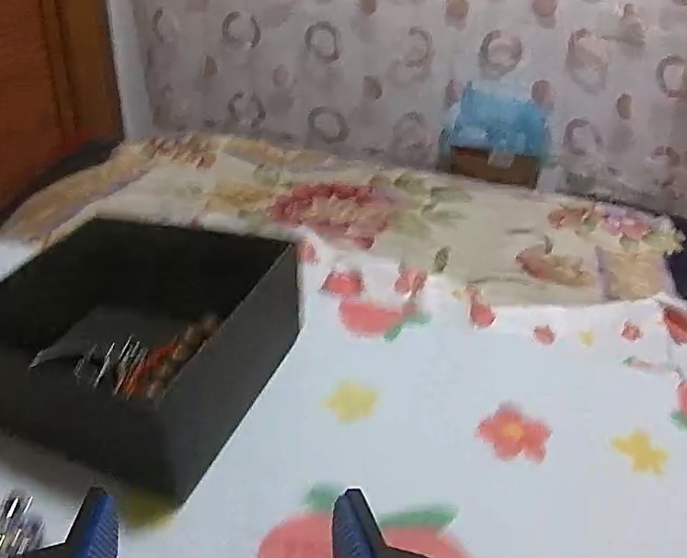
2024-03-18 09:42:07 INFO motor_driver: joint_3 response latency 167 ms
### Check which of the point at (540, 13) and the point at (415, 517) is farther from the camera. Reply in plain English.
The point at (540, 13).

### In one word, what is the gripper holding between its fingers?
Nothing

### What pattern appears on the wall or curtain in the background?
It has a pattern of rings and smaller rounded spots on a pale background.

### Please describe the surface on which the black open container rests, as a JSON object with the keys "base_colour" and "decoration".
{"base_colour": "white", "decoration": "fruit and flowers"}

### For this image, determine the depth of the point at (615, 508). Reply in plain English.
The point at (615, 508) sits about 0.21 meters away.

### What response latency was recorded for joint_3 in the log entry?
167 ms

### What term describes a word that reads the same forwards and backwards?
A palindrome

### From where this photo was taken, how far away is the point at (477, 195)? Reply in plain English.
Maybe 1.27 meters.

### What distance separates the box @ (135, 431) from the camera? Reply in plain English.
0.19 meters, roughly.

